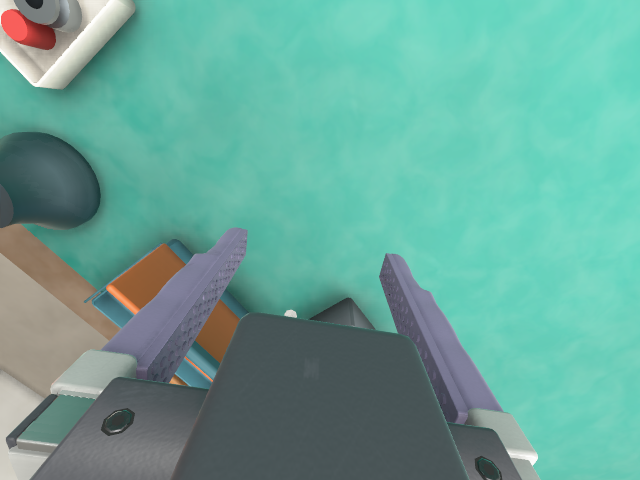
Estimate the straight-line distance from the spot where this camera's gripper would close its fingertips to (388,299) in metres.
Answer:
0.050

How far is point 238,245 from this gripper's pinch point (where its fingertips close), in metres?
0.045

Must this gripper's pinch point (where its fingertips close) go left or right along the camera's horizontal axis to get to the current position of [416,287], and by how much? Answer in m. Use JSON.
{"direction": "right", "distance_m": 0.048}

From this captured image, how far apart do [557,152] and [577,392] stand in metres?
0.389

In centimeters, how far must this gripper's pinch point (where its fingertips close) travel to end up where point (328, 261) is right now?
19.6

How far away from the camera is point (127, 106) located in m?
0.297

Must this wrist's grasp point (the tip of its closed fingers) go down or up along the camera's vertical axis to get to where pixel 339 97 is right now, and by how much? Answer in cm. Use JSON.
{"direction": "up", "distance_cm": 15.4}

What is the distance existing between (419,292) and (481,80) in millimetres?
264

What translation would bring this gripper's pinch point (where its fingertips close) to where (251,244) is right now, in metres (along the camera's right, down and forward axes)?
(-0.083, -0.003, 0.188)

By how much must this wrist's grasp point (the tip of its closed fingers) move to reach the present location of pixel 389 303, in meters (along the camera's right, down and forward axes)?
(0.038, 0.024, -0.024)

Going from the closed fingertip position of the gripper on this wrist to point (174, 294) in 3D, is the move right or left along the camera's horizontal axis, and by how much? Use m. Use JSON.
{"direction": "left", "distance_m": 0.048}

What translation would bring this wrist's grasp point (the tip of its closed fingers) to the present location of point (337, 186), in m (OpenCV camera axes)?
(0.023, -0.070, 0.157)

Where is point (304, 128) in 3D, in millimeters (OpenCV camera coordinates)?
(-16, -119, 302)

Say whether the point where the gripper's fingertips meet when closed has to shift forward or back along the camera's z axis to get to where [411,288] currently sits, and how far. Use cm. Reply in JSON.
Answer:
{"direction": "back", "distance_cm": 3.8}

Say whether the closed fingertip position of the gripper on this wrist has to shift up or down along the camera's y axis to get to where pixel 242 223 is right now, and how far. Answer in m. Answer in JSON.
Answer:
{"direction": "up", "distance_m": 0.028}

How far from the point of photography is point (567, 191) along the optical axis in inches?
12.67

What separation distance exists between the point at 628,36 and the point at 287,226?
37.9cm

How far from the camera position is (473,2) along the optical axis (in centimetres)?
25.7

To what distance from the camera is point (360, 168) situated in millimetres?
317

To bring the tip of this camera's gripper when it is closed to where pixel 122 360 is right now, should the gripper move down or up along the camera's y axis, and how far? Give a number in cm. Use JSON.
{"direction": "down", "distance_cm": 2.1}
